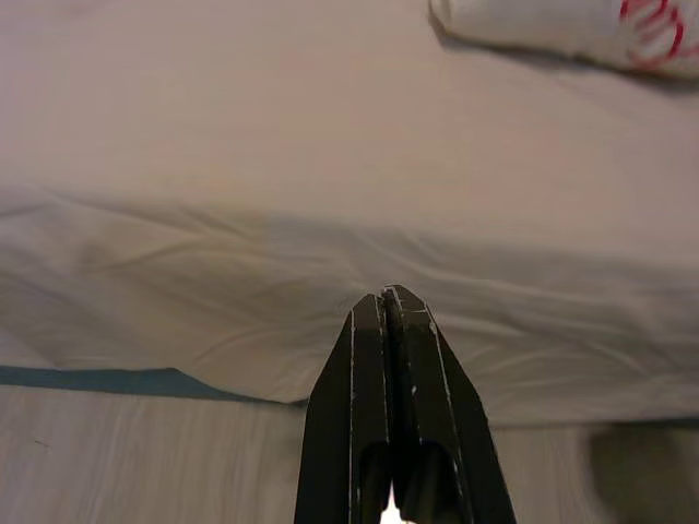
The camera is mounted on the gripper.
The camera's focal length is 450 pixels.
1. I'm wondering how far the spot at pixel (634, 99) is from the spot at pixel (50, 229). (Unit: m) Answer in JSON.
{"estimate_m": 0.380}
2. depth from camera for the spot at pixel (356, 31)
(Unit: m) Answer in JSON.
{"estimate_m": 0.318}
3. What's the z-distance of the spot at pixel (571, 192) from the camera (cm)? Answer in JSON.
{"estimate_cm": 26.3}
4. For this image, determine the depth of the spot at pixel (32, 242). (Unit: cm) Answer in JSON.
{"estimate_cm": 26.9}
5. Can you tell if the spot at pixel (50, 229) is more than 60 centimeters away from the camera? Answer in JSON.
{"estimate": false}
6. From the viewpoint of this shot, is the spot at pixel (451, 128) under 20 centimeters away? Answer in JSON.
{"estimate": false}
